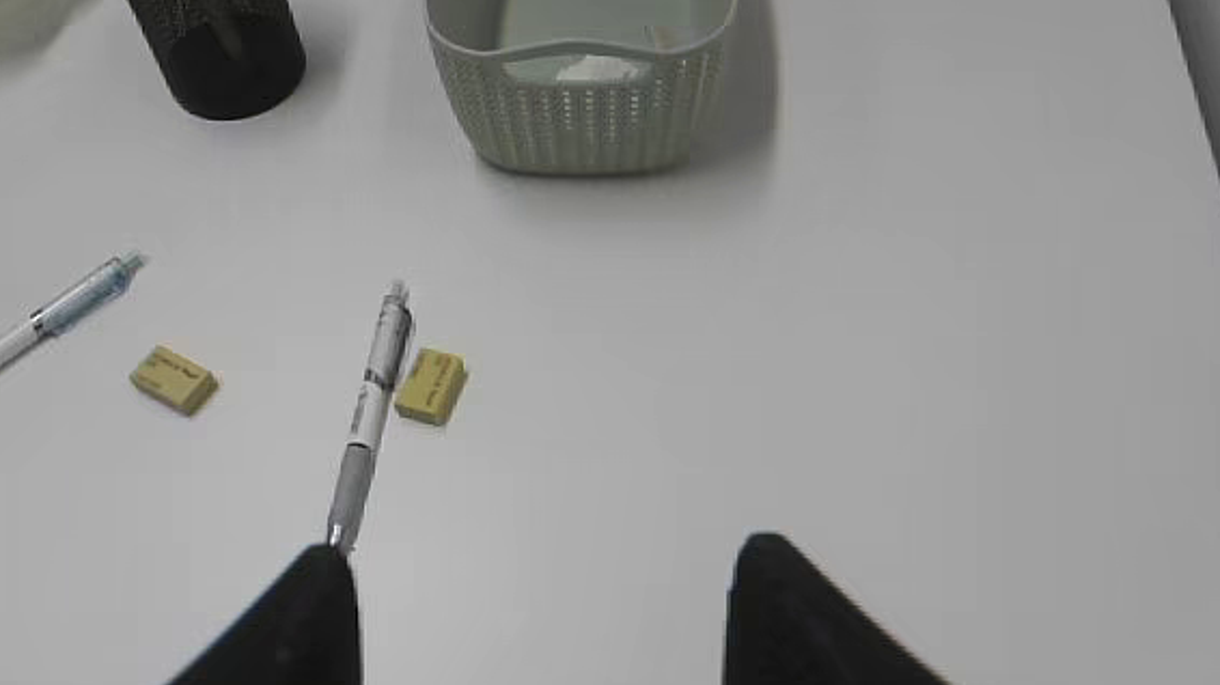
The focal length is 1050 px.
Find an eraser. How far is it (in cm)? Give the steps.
Location: (179, 384)
Edge pixels: (143, 364), (208, 398)
Size in the image = √((208 − 143)² + (398 − 364)²) = 73 px
Actual size ≈ 3.3 cm
Distance = focal length × actual size ÷ size in the image = 1050 × 3.3 ÷ 73 = 47.5 cm
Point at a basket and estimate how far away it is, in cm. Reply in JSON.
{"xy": [591, 9], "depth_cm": 60.4}
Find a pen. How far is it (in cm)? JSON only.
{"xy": [113, 276], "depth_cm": 51.5}
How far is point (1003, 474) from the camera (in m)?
0.444
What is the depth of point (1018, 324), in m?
0.482
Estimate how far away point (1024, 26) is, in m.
0.577
